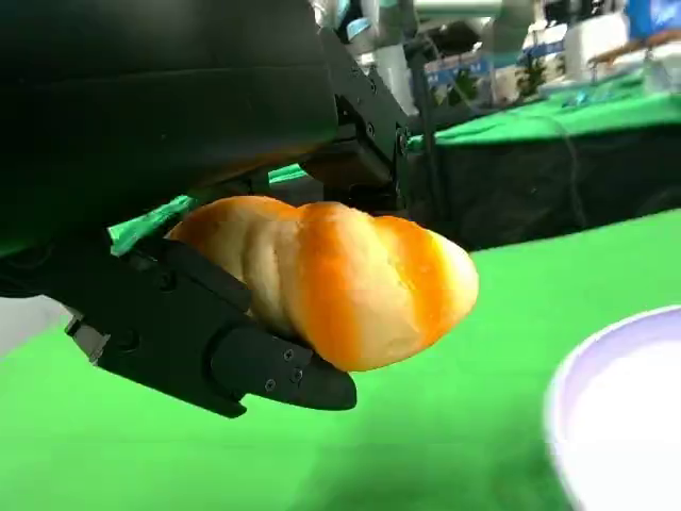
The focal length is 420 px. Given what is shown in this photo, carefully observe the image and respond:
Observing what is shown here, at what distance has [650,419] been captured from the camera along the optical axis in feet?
0.580

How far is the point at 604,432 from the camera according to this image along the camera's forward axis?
0.175m

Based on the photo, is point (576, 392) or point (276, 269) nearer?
point (276, 269)

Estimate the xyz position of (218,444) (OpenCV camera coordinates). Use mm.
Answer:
(-75, 111, 246)

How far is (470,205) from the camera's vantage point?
74.3 centimetres

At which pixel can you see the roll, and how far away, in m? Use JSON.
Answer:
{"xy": [341, 278], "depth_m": 0.106}

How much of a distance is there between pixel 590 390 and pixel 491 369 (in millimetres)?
61

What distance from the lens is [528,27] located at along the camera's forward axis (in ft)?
4.181

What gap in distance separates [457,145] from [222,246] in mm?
679

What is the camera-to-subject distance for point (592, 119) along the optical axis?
680 millimetres

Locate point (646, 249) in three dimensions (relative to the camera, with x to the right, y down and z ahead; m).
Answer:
(0.249, -0.006, 0.344)

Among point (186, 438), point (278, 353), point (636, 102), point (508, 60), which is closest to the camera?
point (278, 353)

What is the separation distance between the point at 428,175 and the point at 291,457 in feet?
1.949

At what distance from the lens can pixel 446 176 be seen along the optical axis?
74.0cm

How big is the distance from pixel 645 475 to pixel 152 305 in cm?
18.0

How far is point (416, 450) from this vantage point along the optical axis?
0.201 meters

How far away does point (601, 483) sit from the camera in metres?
0.153

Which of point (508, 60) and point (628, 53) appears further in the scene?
point (508, 60)
